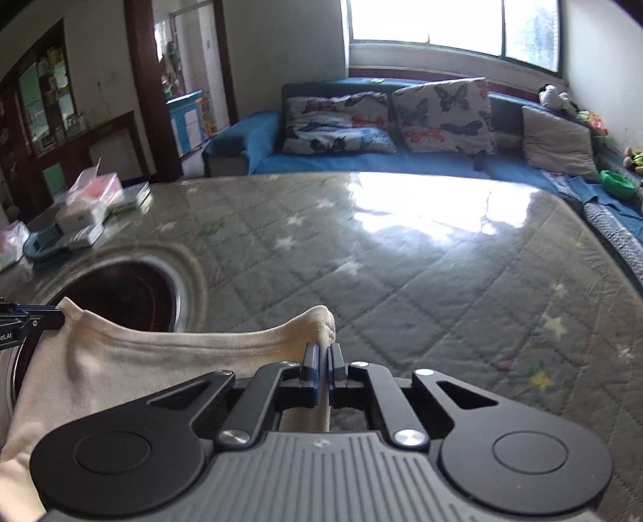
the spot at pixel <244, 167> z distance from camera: 1243 millimeters
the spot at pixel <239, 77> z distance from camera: 1700 millimeters
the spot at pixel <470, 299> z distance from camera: 235 millimeters
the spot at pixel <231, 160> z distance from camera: 1227 millimeters
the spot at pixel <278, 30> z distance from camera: 1464 millimeters
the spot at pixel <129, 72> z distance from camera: 1627 millimeters
